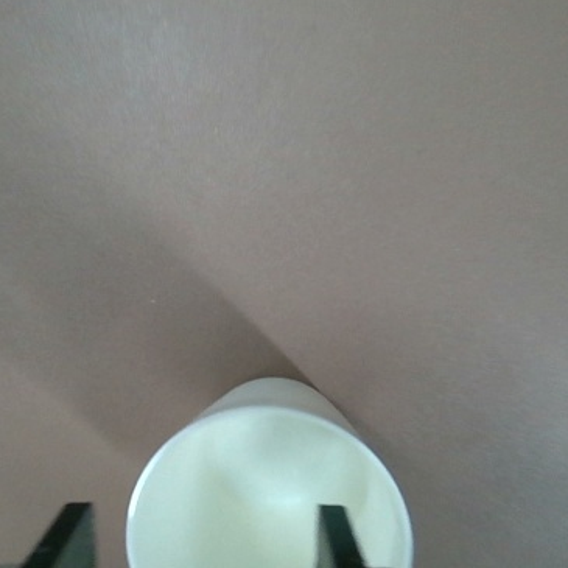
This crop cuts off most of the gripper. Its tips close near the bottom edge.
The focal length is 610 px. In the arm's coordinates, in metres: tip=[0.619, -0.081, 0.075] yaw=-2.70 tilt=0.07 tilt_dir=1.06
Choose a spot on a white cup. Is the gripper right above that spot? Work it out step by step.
White cup: pixel (224, 504)
Going straight down, the gripper lands at: (226, 455)
Offset right in the image ≈ 0.001 m
Offset up in the image ≈ -0.015 m
Image right, in the arm's axes = (cos(yaw), sin(yaw)) = (cos(-2.70), sin(-2.70)) = (-0.904, -0.427)
Image up, in the arm's axes = (-sin(yaw), cos(yaw)) = (0.427, -0.904)
Move = offset right × image right + offset up × image up = 0.001 × (-0.904, -0.427) + (-0.015) × (0.427, -0.904) = (-0.007, 0.013) m
Target = tip + move = (0.619, -0.081) + (-0.007, 0.013) = (0.612, -0.068) m
Distance to move = √((-0.007)² + 0.013²) = 0.015 m
Lined up (within 0.02 m)? 0.015 < 0.02, so yes
